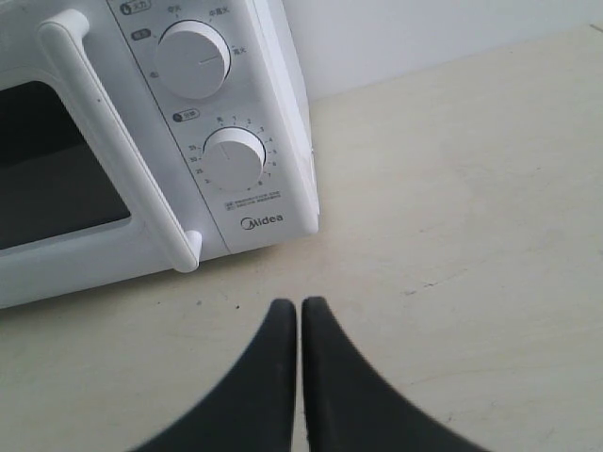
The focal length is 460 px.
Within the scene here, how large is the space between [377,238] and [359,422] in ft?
1.127

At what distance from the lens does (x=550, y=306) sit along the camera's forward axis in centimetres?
30.5

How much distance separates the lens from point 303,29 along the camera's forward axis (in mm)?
623

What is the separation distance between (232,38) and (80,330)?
28.9 centimetres

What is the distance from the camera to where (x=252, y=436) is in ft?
0.201

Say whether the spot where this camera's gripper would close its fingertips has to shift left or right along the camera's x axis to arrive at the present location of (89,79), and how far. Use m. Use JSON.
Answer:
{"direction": "left", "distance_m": 0.125}

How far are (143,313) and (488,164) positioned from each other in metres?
0.346

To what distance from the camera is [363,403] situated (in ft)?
0.233

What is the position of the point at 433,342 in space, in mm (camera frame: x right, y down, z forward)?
(88, 89, 307)

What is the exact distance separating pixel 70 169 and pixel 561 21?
62.8 centimetres

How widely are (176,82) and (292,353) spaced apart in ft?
0.827

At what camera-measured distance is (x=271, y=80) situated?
1.062 feet

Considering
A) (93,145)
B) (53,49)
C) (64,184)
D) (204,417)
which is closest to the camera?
(204,417)

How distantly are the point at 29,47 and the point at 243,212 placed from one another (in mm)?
182

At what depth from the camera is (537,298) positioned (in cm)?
31.3

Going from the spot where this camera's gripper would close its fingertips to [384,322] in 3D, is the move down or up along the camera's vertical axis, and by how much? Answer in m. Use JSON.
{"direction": "down", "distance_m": 0.051}

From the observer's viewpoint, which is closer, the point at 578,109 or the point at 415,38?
the point at 578,109

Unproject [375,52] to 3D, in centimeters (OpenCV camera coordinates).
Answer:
(10.4, -21.4, 64.5)

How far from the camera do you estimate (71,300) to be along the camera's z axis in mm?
452

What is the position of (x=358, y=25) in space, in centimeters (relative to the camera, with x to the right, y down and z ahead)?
(7.8, -24.1, 62.2)

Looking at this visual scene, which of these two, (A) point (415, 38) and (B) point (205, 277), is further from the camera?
(A) point (415, 38)

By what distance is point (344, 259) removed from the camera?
1.295 feet

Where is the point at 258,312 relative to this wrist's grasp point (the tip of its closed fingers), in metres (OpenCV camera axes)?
(-0.033, 0.053, 0.252)

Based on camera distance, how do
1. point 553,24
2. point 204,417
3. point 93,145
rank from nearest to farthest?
point 204,417 < point 93,145 < point 553,24

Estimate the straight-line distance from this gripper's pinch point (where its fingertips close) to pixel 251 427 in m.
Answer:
0.057

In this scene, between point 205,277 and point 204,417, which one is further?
point 205,277

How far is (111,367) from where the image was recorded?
1.205 ft
